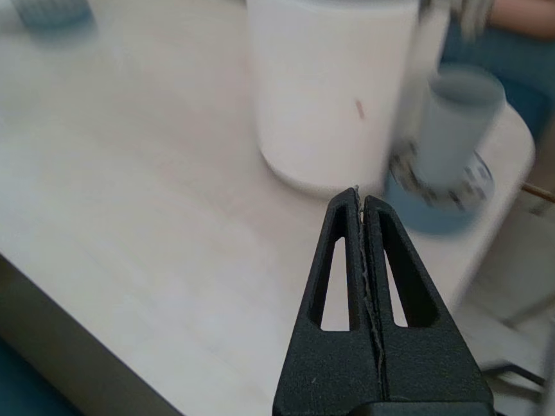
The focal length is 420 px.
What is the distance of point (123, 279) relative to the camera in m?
0.46

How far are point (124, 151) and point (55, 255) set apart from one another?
180 mm

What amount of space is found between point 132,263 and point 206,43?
506 millimetres

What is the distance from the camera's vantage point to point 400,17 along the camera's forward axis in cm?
35.9

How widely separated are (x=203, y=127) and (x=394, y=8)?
1.166 feet

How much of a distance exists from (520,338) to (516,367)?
11.83 inches

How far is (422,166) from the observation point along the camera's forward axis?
45.4cm

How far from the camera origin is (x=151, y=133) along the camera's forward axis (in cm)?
62.8

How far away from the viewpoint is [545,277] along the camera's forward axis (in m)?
1.25

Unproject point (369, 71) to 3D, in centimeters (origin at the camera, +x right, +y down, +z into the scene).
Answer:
(8.7, -12.8, 39.1)

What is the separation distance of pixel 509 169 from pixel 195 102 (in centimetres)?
48.0

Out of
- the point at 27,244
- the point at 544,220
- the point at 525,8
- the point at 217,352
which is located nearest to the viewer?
the point at 217,352

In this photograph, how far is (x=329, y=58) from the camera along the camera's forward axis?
0.39 metres

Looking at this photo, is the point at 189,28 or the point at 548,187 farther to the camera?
the point at 548,187

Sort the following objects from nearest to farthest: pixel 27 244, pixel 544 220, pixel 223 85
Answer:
pixel 27 244, pixel 223 85, pixel 544 220

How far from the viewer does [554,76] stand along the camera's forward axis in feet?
3.95

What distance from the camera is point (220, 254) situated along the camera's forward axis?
476 mm

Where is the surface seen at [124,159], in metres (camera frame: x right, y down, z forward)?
(-0.205, -0.065, 0.589)

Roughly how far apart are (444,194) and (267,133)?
0.22m

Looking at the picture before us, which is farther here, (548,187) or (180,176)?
(548,187)

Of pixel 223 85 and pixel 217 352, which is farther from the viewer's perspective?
pixel 223 85

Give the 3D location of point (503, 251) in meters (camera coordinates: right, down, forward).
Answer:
(0.761, 0.145, 1.328)

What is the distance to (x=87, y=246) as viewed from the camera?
48.8 centimetres
